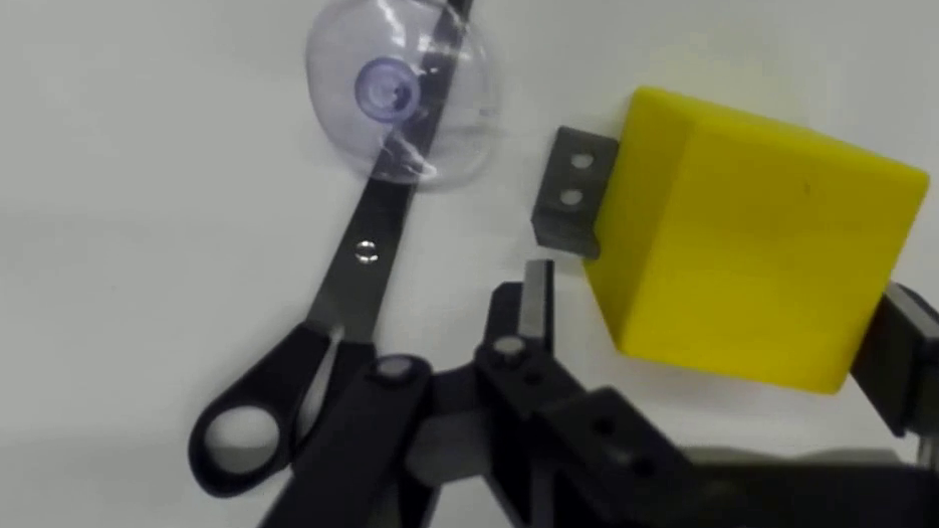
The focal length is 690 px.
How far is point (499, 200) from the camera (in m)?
0.174
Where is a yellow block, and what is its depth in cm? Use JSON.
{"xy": [754, 221], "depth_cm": 13.3}
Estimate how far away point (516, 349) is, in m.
0.119
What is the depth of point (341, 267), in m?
0.172
